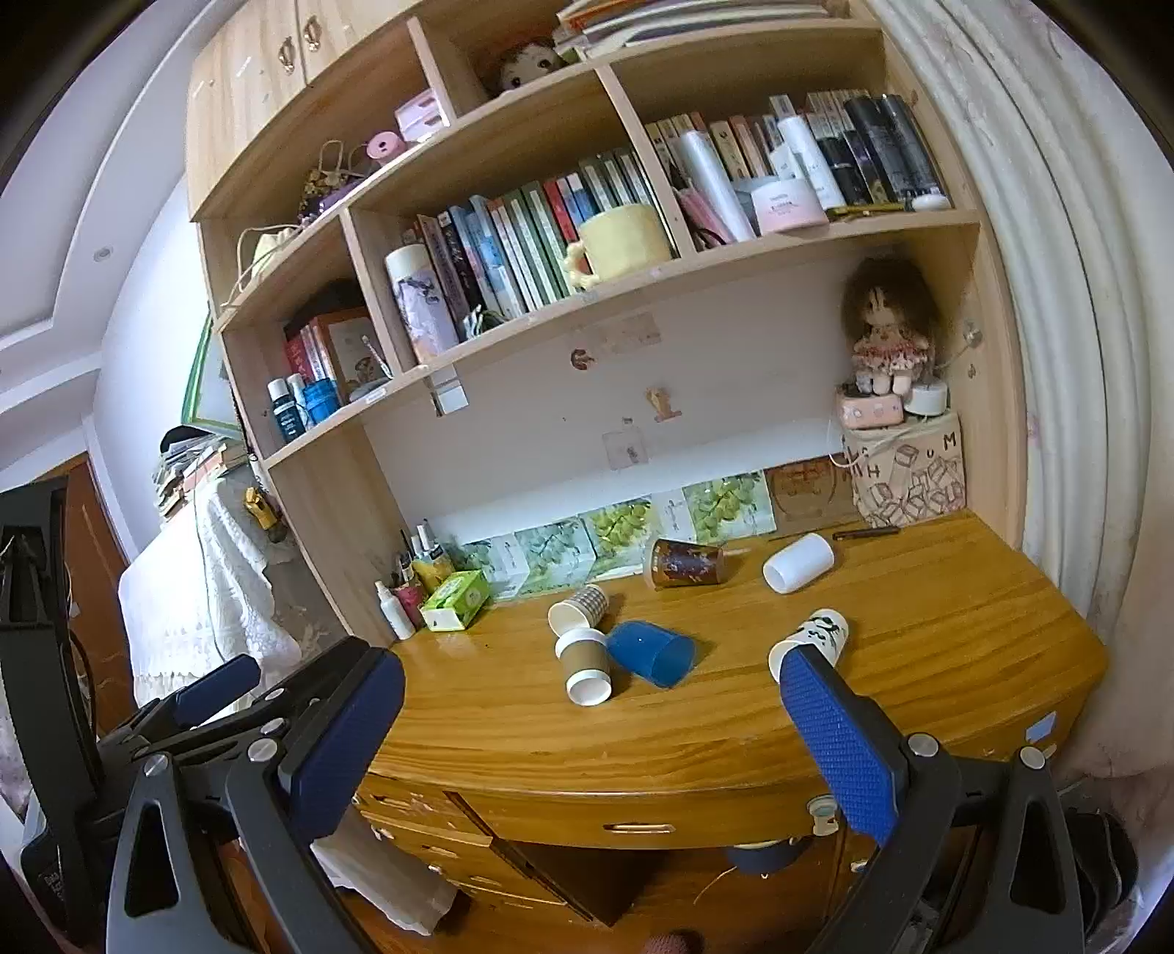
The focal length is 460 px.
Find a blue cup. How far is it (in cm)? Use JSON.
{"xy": [651, 653], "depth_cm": 51.8}
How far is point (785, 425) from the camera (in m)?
0.75
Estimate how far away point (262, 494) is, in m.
0.70
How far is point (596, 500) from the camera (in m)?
0.89
